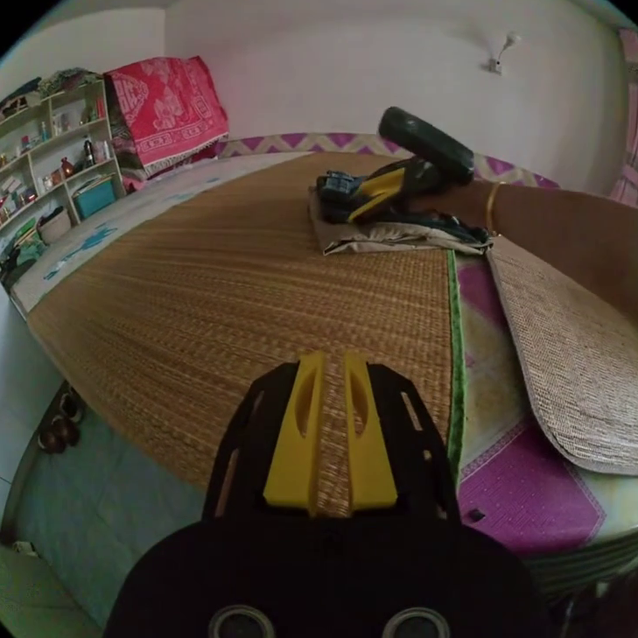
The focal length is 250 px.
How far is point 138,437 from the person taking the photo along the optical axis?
223 mm

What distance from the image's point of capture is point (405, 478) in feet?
0.193

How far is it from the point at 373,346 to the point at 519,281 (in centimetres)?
40.3

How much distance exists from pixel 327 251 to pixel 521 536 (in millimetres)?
504

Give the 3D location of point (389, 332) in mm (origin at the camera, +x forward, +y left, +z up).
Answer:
(311, -91, -16)

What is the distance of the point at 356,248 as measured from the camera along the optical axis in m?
0.454

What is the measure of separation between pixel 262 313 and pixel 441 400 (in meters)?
0.259

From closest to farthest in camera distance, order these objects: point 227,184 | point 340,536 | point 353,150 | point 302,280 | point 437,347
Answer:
point 340,536 < point 437,347 < point 302,280 < point 227,184 < point 353,150

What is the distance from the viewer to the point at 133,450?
215 mm

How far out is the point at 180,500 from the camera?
0.181 m

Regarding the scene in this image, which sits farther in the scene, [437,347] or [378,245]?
[378,245]

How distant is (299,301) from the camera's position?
0.365 m

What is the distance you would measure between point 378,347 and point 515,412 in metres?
0.200

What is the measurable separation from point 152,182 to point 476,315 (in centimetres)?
250.6

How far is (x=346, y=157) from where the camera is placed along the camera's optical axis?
1.571 m

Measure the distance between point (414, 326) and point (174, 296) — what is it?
39.7cm

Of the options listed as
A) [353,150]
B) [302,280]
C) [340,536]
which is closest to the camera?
[340,536]

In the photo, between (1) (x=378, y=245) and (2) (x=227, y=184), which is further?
(2) (x=227, y=184)

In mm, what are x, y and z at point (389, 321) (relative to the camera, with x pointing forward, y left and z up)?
(325, -95, -2)

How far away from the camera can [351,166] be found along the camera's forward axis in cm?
127.4

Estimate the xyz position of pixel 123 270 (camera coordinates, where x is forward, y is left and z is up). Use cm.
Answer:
(51.8, 49.4, 13.8)

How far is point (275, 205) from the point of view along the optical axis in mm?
722

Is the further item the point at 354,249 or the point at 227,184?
the point at 227,184
